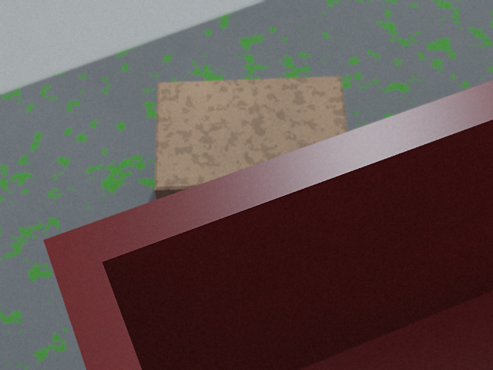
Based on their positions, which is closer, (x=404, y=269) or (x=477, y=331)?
(x=404, y=269)

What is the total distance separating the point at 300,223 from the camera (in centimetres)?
21.5

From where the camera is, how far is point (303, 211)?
0.210 meters

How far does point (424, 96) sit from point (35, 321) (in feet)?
0.588

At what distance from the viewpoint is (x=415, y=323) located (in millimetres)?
309

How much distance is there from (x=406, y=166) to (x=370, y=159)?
0.012m

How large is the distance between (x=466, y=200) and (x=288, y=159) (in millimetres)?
63

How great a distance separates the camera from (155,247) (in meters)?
0.196

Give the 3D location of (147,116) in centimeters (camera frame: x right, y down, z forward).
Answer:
(-4.1, -2.8, 36.3)

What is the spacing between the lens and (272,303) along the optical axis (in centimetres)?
24.6

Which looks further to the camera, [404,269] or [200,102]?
[200,102]

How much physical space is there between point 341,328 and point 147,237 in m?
0.110

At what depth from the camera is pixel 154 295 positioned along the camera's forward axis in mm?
214

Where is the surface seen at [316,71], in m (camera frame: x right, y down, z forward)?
(0.030, -0.048, 0.375)

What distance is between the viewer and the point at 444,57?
378 millimetres

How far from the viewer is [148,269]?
0.665ft

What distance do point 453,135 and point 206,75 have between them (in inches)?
7.14

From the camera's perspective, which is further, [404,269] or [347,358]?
[347,358]

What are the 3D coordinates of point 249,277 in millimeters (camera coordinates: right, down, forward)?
(1, 24, 227)

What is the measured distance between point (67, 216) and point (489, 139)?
177mm

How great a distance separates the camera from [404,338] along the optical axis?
306mm
